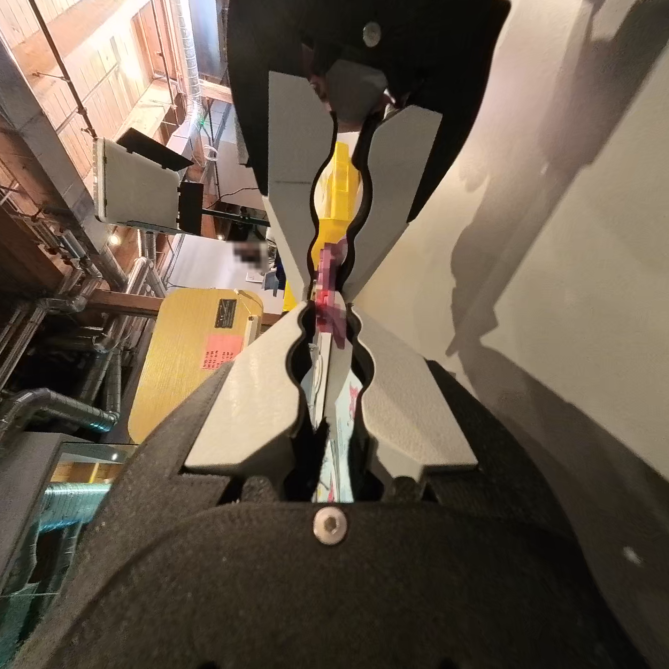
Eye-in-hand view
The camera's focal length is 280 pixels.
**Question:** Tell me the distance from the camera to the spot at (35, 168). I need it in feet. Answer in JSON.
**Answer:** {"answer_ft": 6.8}

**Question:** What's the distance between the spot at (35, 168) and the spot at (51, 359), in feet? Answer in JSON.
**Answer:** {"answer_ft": 6.3}

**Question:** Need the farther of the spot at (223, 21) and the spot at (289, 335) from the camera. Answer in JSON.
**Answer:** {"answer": "spot at (223, 21)"}

